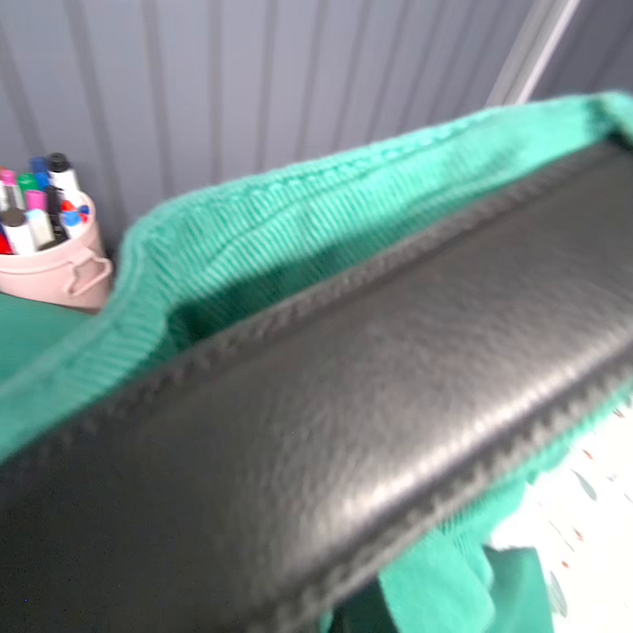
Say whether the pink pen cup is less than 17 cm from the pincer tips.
no
